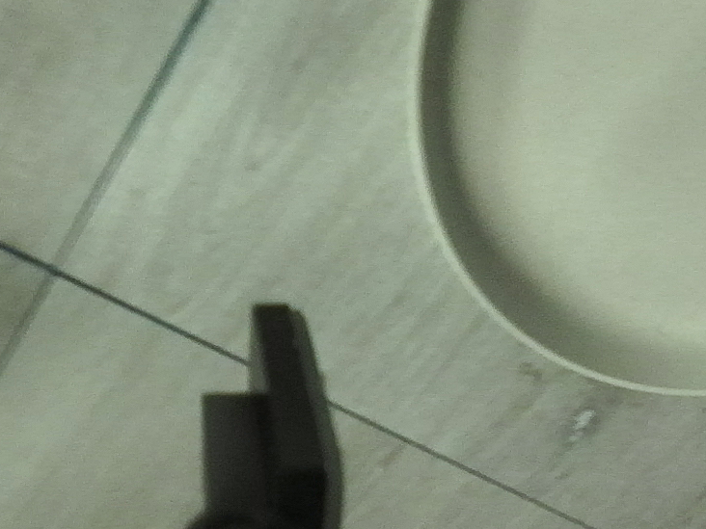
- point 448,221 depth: 351 millimeters
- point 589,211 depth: 386 millimeters
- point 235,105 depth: 344 millimeters
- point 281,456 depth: 116 millimeters
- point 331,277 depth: 381 millimeters
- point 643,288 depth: 404 millimeters
